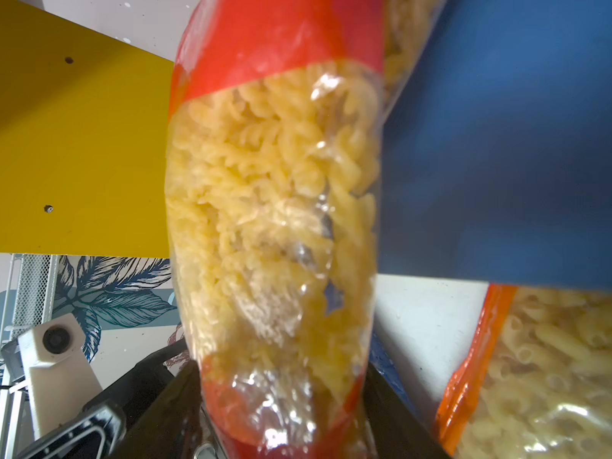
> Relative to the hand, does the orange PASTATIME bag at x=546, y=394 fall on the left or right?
right
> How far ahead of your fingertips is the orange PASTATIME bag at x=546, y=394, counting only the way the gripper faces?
about 0.012m
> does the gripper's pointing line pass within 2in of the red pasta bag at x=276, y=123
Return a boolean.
false
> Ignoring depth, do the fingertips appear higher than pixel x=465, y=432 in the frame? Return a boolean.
true
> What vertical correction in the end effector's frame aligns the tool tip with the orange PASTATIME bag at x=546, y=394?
down: 0.033m
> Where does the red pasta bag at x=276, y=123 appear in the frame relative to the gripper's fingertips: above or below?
above
